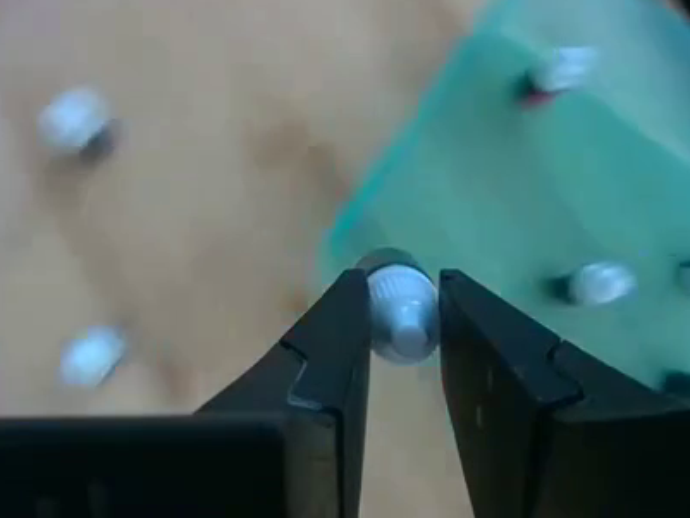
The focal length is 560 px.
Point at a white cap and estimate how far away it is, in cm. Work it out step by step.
Location: (403, 317)
Edge pixels: (401, 265), (408, 363)
Span in the image = √((408 − 401)² + (363 − 265)²) = 98 px
Real span ≈ 2.0 cm
Distance from the camera = focal length × real span ÷ span in the image = 560 × 2.0 ÷ 98 = 11.4 cm
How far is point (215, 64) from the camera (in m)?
0.276
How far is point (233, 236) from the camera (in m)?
0.263
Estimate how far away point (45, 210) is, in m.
0.250
